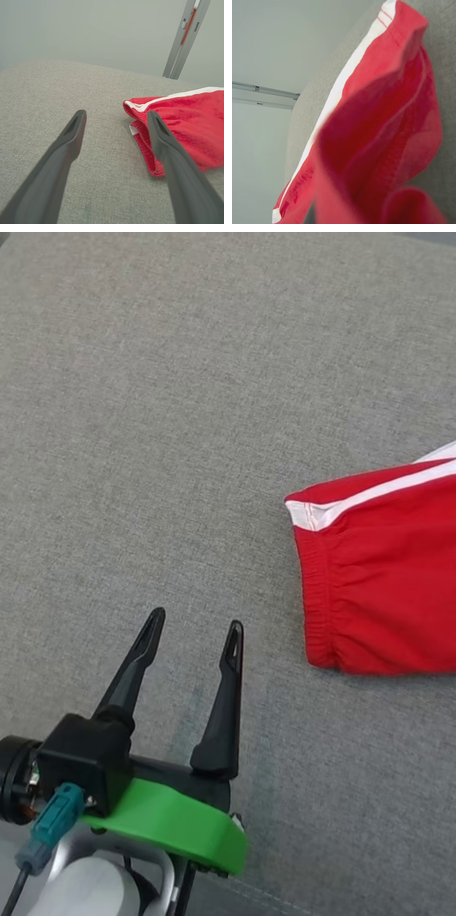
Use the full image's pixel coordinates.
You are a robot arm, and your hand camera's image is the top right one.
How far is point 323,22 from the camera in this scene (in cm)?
55.6

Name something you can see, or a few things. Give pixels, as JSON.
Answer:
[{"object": "red garment", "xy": [379, 140]}]

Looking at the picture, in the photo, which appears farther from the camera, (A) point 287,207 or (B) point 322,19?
(B) point 322,19

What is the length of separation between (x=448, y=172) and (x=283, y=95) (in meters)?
1.20

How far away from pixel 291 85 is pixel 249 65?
0.889 feet

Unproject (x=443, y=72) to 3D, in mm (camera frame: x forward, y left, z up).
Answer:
(90, -61, 24)

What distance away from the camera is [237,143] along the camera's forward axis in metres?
0.96

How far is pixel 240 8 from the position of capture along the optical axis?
50.5 centimetres

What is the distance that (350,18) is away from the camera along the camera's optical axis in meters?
0.53

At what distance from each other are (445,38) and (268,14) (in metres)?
0.61

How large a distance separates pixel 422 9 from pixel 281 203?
281mm

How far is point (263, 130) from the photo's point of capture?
1051 mm

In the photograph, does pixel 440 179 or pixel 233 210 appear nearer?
pixel 440 179

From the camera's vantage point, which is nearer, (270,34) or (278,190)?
(270,34)

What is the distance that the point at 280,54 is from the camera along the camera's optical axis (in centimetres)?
73.2

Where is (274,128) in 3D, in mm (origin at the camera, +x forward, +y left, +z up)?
(1085, 476, -115)

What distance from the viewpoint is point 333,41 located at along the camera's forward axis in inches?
25.30

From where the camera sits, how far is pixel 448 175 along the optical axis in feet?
0.26
